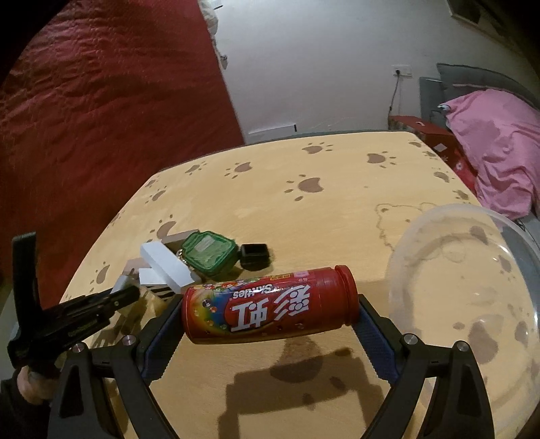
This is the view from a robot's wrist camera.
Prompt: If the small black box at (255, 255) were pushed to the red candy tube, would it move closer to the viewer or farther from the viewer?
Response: closer

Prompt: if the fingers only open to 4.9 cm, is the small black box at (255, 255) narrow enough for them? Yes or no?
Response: Yes.

